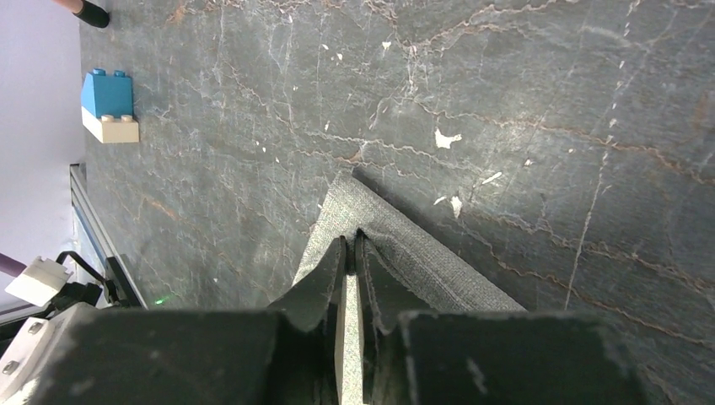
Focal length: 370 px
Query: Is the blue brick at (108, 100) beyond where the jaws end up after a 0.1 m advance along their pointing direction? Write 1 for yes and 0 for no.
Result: 1
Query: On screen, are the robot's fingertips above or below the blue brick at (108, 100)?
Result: below
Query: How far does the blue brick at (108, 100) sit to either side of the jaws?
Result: 23.0 cm left
